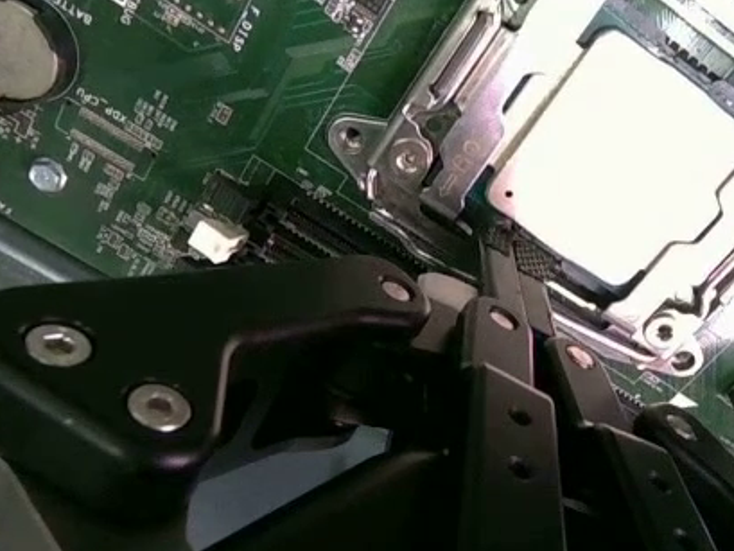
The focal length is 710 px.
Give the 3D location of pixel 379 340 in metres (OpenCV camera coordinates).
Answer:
(0.002, 0.010, 0.110)

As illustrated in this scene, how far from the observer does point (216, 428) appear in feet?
0.254

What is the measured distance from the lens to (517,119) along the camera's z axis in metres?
0.140

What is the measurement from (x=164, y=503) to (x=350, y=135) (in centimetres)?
9.9

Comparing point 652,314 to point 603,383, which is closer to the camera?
point 603,383

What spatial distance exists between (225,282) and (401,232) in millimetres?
67

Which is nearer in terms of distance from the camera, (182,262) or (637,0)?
(637,0)

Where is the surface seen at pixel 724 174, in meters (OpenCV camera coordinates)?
(0.072, -0.021, 0.138)

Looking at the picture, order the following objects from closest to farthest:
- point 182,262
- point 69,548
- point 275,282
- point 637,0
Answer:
point 69,548 < point 275,282 < point 637,0 < point 182,262

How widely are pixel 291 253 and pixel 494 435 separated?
8.6cm

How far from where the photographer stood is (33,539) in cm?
7.2

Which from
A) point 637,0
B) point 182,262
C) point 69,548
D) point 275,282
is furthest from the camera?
point 182,262

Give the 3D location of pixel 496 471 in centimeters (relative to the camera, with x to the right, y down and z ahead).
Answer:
(1.5, 2.3, 8.1)

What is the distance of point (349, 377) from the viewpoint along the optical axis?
112 millimetres

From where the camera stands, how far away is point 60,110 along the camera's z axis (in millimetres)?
161

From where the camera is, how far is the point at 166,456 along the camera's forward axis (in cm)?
7.1

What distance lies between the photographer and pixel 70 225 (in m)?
0.173

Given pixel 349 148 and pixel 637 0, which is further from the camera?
pixel 349 148

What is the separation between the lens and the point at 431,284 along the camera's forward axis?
13.2cm

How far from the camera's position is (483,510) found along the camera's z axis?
0.243 ft

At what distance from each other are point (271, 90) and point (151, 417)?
94mm

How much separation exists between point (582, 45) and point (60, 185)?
0.117 metres

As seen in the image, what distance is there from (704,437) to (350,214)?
0.285ft
